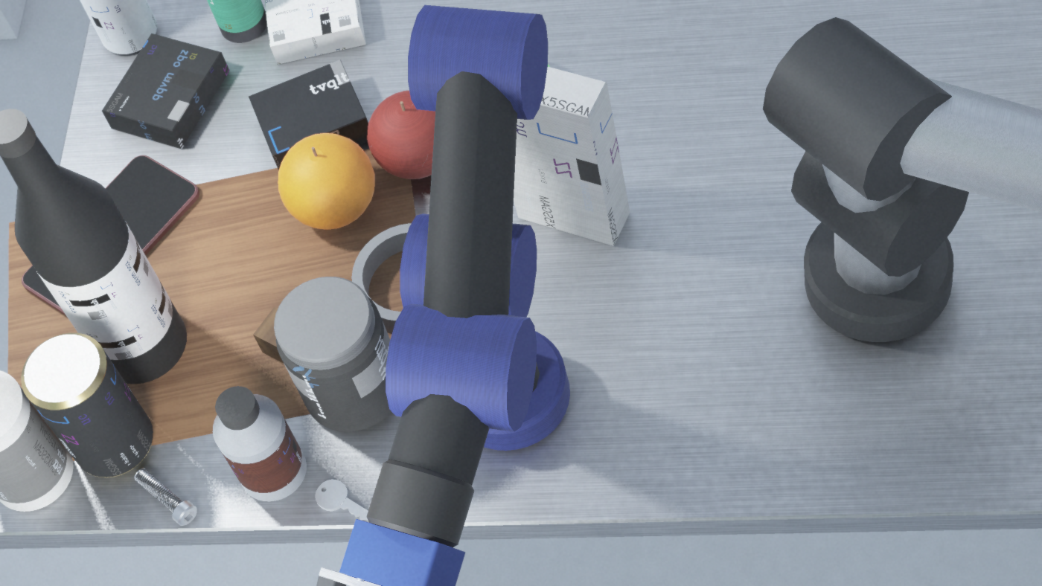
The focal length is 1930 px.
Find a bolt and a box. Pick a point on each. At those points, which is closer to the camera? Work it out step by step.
Bolt: at (167, 497), depth ≈ 149.1 cm
Box: at (309, 109), depth ≈ 164.8 cm
Depths: 149.1 < 164.8
Closer to the camera: bolt
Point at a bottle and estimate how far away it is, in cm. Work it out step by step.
Position in the image: (258, 444)
Edge pixels: (226, 461), (287, 424)
Apparent size = sqrt((287 - 226)^2 + (461 - 424)^2) = 71 px
True size ≈ 5.3 cm
Depth = focal length * true size / apparent size = 1930 * 5.3 / 71 = 144.1 cm
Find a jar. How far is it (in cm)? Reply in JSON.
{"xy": [335, 352], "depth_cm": 142.0}
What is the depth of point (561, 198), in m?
1.539
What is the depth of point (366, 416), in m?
1.491
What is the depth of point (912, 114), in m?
1.250
